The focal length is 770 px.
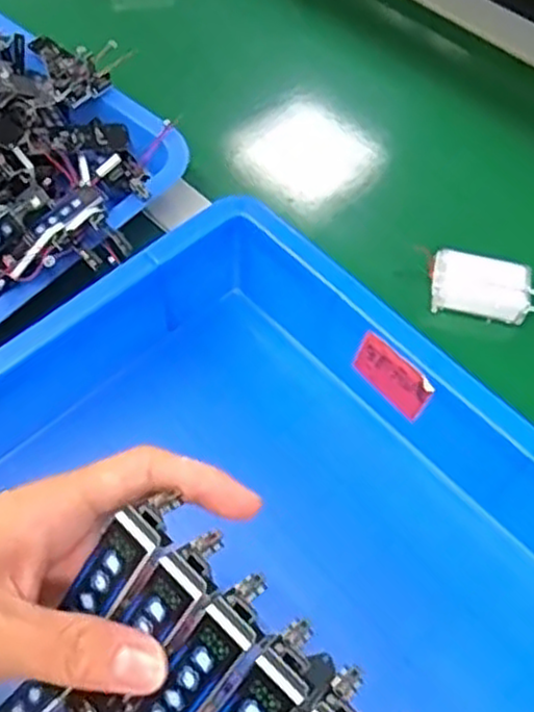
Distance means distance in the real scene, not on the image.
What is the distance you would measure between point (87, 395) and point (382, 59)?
25.52 inches

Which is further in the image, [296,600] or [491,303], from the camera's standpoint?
[491,303]

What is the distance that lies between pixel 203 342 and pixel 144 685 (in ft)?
0.841

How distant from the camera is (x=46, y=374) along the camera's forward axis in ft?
1.297

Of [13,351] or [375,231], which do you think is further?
[375,231]

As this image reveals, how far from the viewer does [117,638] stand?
0.245 metres

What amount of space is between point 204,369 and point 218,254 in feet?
0.236

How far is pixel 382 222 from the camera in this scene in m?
1.005

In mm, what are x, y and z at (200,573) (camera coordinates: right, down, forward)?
(-21, 68, 248)

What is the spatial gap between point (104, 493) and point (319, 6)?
31.93 inches

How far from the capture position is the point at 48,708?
326mm

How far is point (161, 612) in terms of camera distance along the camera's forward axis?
247 mm

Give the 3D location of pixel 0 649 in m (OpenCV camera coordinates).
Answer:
(-0.079, 0.086, 0.232)

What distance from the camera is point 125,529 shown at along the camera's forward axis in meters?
0.251

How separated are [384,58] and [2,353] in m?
0.684

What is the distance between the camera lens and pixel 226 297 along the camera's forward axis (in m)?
0.480

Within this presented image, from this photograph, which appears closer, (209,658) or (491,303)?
(209,658)

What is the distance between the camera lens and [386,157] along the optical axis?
1005mm

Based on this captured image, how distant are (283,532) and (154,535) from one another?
19.9cm

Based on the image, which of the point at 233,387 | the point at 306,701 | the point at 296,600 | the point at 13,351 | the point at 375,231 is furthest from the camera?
the point at 375,231

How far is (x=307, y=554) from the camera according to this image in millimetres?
440

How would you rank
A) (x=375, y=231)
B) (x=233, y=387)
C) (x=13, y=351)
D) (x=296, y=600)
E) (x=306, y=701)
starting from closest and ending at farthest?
1. (x=306, y=701)
2. (x=13, y=351)
3. (x=296, y=600)
4. (x=233, y=387)
5. (x=375, y=231)

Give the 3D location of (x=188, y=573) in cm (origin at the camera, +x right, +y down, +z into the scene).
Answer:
(-2.5, 6.7, 24.6)
